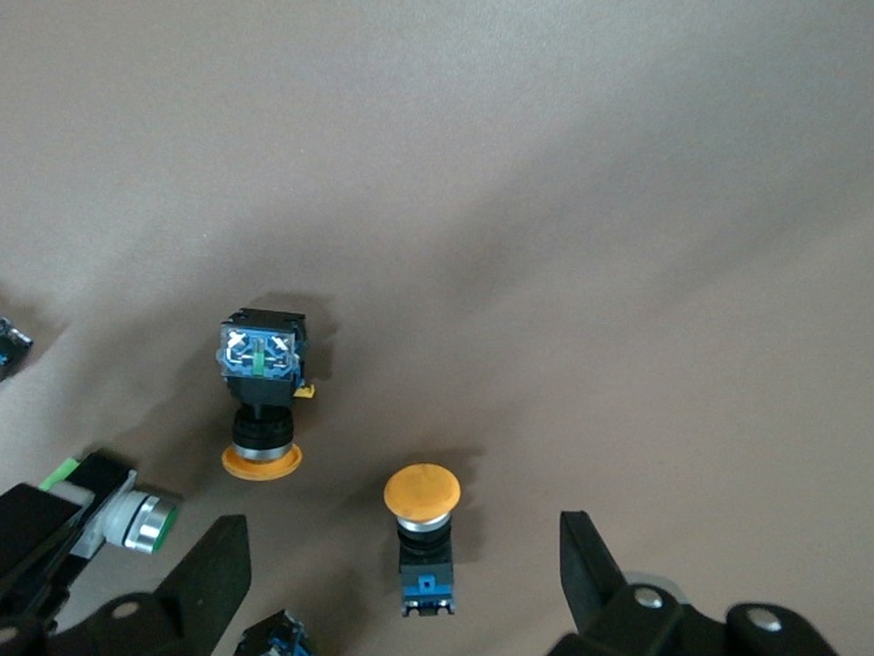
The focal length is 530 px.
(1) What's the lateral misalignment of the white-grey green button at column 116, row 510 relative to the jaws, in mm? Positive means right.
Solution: -150
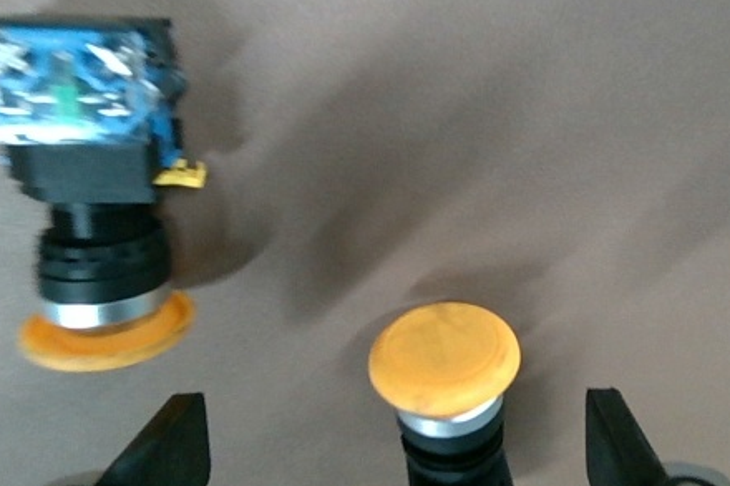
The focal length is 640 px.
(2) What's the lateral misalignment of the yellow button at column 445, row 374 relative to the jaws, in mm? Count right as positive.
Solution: +12
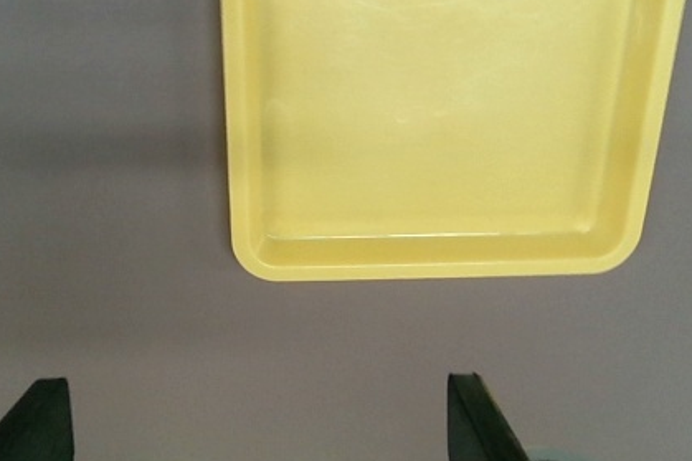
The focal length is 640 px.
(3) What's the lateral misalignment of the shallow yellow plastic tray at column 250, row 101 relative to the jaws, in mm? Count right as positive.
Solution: -25
